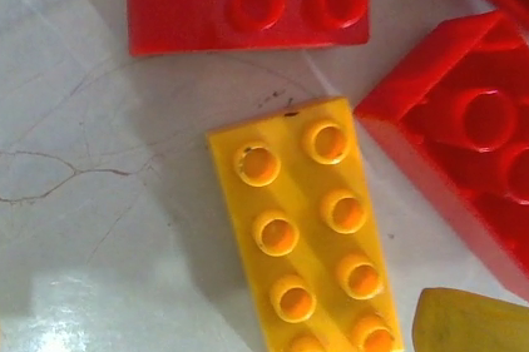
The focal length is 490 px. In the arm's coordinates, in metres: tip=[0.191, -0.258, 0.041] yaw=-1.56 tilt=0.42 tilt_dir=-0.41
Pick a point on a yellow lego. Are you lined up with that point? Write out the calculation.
Yellow lego: pixel (288, 167)
Going straight down, the gripper lands at: (184, 271)
Gap right in the picture ~ 0.021 m
Gap up in the picture ~ 0.026 m
Picture right, in the arm's axes = (cos(yaw), sin(yaw)) = (cos(-1.56), sin(-1.56)) = (0.011, -1.000)
Picture up, in the arm's axes = (-sin(yaw), cos(yaw)) = (1.000, 0.011)
Move = gap right * picture right + gap up * picture up = 0.021 * (0.011, -1.000) + 0.026 * (1.000, 0.011) = (0.026, -0.021) m
Goal = tip + move = (0.191, -0.258) + (0.026, -0.021) = (0.217, -0.279) m
Distance to move = sqrt(0.026**2 + (-0.021)**2) = 0.033 m
Lined up (within 0.02 m)? 0.033 >= 0.02, so no
